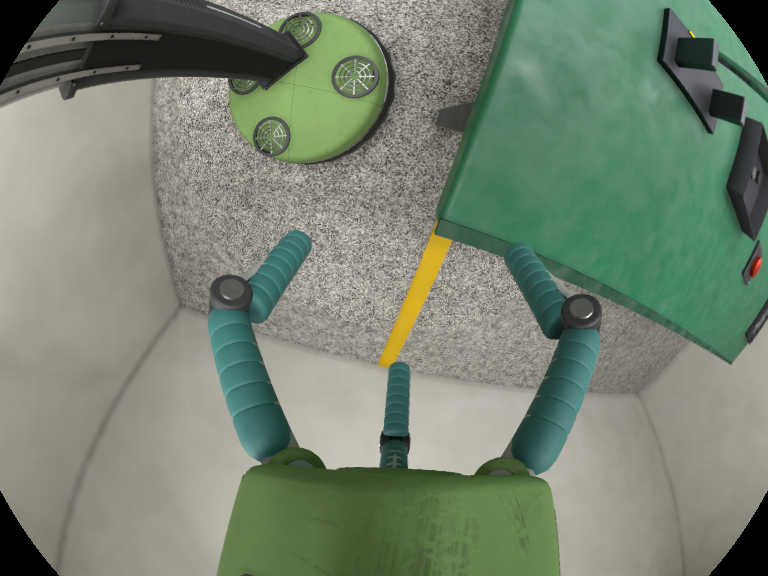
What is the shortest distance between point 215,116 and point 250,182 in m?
0.38

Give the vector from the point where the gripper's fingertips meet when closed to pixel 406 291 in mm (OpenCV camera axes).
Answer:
(104, 13, 1195)

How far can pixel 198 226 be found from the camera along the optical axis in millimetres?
1162

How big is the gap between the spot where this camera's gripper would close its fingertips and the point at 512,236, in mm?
216

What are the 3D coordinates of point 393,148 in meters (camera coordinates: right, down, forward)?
(0.037, -0.538, 0.910)

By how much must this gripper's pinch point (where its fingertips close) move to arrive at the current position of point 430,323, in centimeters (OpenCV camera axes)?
(25.1, 19.5, 132.0)

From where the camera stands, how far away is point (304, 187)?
1.03m

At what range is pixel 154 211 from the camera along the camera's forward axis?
41.98 inches

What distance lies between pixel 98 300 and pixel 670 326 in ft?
7.06

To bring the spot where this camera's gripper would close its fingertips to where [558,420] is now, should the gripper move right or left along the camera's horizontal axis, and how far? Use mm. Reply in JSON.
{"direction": "right", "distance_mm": 31}

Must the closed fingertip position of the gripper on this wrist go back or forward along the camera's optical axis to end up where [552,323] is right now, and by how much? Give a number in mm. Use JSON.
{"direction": "back", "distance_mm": 60}

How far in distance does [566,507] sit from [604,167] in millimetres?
2085

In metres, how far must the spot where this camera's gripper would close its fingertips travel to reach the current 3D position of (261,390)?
0.09

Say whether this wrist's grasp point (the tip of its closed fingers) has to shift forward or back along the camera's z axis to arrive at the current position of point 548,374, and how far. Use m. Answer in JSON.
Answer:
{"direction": "back", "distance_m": 0.071}

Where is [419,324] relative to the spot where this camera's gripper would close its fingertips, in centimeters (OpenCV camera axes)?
(19.0, 20.2, 133.0)

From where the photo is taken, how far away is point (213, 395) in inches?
47.12

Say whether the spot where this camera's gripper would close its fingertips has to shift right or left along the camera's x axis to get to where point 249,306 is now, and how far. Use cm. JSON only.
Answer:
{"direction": "left", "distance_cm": 5.1}

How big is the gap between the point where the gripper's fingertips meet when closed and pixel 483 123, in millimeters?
203

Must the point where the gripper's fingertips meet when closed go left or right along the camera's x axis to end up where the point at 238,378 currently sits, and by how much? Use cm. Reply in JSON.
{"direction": "left", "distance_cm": 4.6}

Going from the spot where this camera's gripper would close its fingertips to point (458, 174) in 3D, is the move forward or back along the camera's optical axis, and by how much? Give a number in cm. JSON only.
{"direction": "forward", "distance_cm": 11.8}
